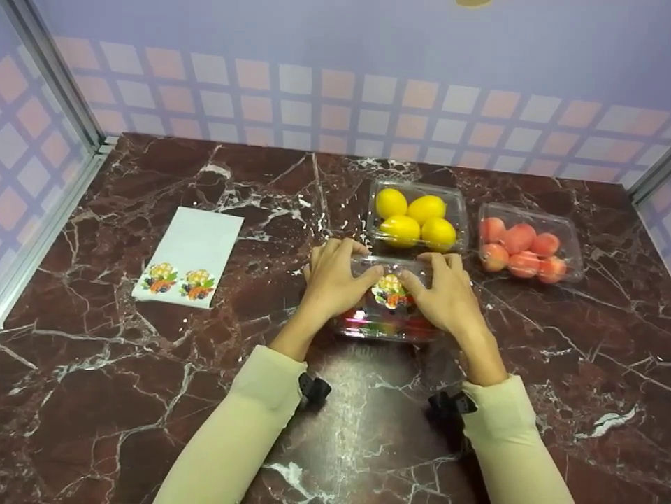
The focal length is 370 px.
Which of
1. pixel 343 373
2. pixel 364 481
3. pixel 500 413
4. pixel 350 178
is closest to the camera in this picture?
pixel 500 413

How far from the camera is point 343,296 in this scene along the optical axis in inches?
18.43

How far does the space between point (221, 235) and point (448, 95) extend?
488 millimetres

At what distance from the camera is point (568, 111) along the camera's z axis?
689 mm

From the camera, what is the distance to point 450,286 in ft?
1.580

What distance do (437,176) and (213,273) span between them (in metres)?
0.499

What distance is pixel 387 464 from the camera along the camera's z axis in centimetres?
46.5

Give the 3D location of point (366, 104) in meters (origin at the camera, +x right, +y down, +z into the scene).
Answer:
(0.061, -0.285, 0.712)

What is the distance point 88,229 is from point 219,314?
0.941 feet

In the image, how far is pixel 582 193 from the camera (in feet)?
2.591

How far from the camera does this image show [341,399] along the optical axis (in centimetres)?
50.5

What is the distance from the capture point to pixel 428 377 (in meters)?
0.532

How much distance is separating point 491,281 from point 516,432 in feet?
0.978

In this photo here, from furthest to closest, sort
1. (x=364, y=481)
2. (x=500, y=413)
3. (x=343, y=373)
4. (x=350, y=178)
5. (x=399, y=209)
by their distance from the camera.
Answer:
1. (x=350, y=178)
2. (x=399, y=209)
3. (x=343, y=373)
4. (x=364, y=481)
5. (x=500, y=413)

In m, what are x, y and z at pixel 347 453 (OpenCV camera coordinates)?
(0.016, 0.260, 0.468)

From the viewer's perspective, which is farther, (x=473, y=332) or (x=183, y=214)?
(x=183, y=214)

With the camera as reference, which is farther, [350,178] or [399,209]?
[350,178]

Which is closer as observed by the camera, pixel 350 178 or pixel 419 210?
pixel 419 210

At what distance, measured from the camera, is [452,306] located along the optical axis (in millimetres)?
459

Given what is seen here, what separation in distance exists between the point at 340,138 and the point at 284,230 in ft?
0.817

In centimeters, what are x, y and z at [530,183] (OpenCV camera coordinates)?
(43.1, -15.1, 79.7)

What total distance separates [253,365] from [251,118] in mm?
526

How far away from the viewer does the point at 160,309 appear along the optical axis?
566 mm
